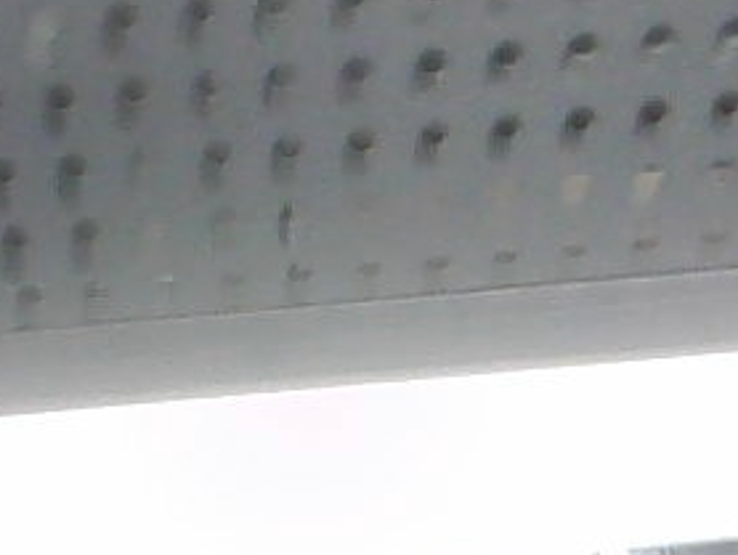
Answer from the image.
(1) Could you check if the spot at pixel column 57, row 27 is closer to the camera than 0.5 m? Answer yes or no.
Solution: Yes
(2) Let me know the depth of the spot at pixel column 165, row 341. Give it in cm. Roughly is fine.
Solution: 31 cm
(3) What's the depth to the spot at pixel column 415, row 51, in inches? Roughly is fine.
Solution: 11 in
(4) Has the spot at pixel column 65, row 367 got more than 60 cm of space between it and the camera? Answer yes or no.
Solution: No
